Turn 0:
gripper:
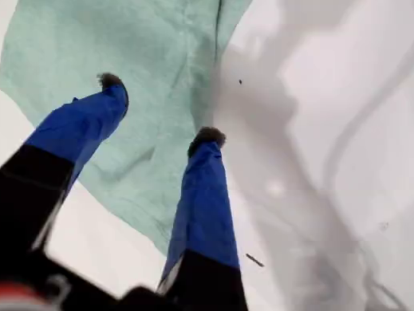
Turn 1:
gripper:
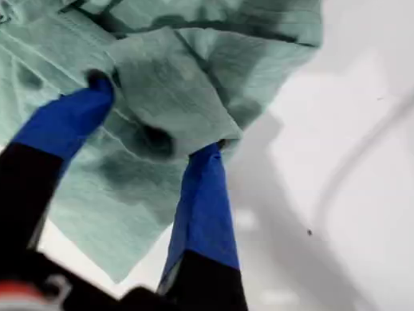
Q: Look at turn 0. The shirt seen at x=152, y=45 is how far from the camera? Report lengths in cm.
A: 29.9cm
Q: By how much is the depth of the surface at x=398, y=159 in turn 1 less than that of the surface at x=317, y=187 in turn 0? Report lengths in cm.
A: 11.1cm
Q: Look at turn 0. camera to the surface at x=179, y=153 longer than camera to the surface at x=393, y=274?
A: yes
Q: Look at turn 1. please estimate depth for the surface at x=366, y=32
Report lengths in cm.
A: 15.5cm
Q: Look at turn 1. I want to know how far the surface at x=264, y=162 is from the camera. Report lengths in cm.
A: 18.9cm
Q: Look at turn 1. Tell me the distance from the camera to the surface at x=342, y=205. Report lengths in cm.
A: 18.1cm
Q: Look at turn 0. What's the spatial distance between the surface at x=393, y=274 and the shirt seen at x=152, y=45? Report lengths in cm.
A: 23.4cm
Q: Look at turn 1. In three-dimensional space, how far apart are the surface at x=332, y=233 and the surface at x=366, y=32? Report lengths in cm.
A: 9.0cm
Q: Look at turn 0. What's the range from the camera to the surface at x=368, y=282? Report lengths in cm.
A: 27.4cm
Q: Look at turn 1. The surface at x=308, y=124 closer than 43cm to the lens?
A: yes
